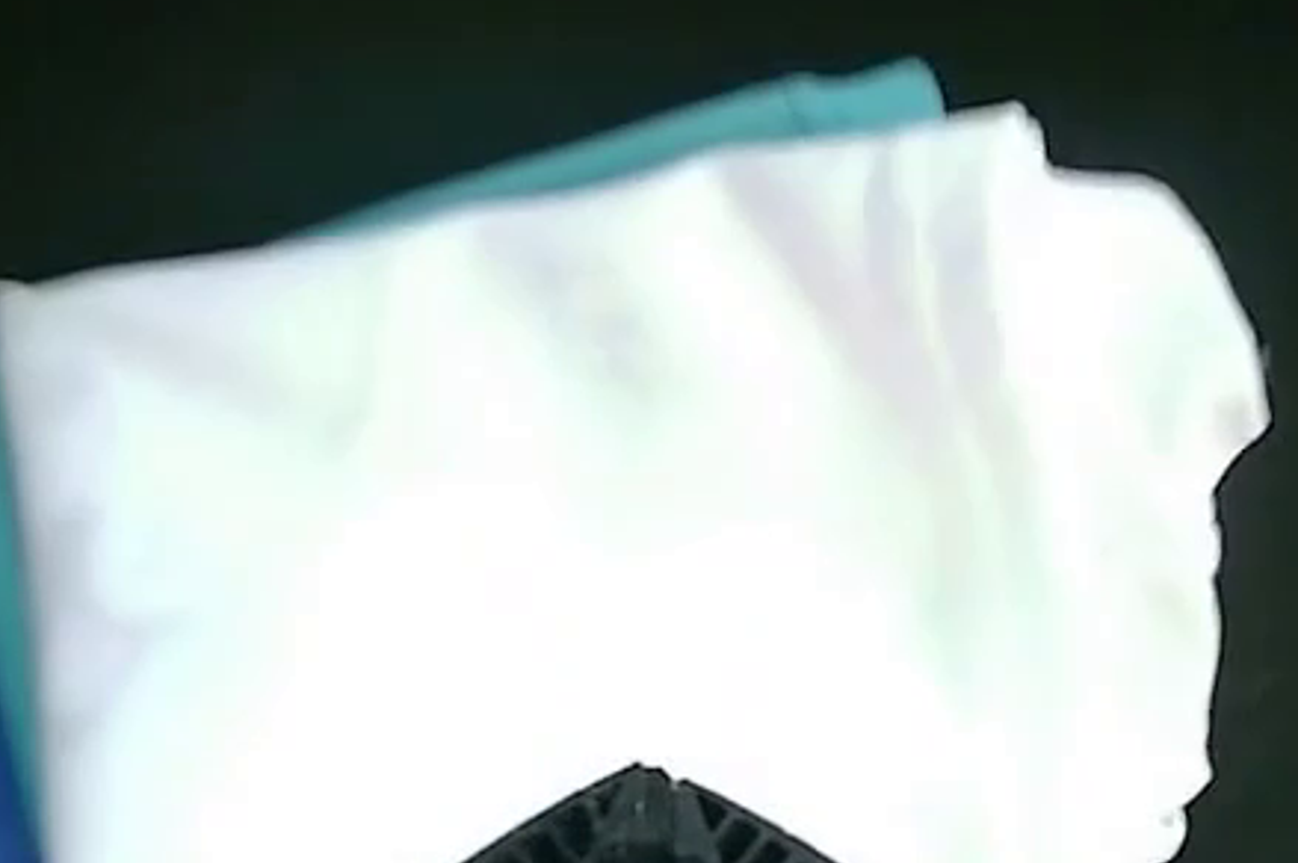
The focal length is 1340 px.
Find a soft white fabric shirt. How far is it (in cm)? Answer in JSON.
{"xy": [776, 474], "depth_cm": 24.3}
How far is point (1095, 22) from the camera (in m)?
0.272
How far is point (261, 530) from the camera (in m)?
0.219
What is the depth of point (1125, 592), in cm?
25.1
